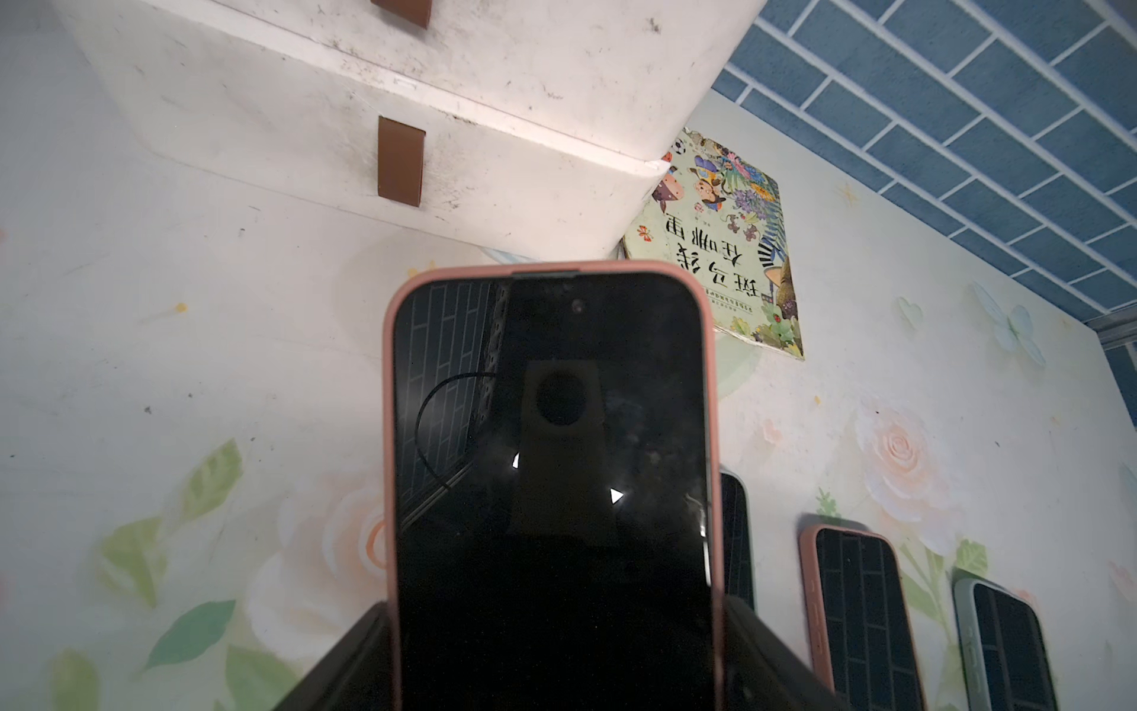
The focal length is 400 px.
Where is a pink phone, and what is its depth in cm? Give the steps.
Position in the image: (527, 465)
Edge pixels: (386, 491), (719, 484)
Span in the image = sqrt((719 - 386)**2 + (491 - 484)**2) = 333 px
Physical span ~ 7.2 cm
Depth = focal length * physical span / span in the image = 400 * 7.2 / 333 = 8.6 cm
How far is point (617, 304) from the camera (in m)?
0.09
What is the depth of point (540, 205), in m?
0.22
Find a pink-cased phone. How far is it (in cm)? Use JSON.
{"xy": [807, 541], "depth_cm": 25.2}
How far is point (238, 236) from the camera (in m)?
0.20
